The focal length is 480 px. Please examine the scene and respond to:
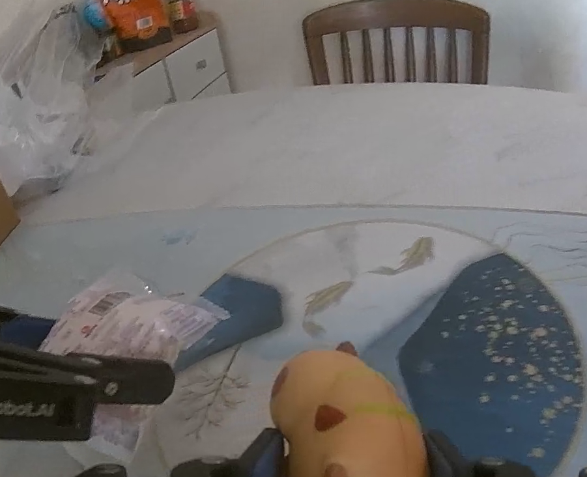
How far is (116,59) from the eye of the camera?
3.672ft

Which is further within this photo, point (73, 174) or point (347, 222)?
point (73, 174)

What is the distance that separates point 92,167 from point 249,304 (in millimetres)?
369

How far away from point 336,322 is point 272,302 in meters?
0.048

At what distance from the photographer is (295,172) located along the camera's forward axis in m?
0.448

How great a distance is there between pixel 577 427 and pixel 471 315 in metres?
0.093

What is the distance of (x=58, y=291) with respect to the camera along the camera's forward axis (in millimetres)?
376

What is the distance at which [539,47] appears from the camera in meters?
1.053

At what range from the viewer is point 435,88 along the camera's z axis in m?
0.574

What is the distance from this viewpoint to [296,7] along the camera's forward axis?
1.186 meters

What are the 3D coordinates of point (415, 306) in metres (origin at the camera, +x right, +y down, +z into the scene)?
(0.072, 0.040, 0.281)

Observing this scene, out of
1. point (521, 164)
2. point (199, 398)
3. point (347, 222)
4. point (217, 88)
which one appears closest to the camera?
point (199, 398)

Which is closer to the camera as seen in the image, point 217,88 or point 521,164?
point 521,164

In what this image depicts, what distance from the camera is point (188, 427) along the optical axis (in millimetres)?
241

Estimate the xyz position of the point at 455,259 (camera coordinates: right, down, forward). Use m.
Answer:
(0.106, 0.012, 0.309)

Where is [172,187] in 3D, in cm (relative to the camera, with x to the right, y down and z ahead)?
(-12.1, -5.3, 47.6)

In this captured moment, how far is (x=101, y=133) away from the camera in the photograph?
636 millimetres

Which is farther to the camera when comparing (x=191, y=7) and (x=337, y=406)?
(x=191, y=7)

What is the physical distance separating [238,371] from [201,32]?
3.685 feet

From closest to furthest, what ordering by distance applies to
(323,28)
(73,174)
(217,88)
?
(73,174) → (323,28) → (217,88)

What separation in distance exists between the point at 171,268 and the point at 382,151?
0.223 m

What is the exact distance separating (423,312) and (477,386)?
61 millimetres

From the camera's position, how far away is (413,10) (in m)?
1.063
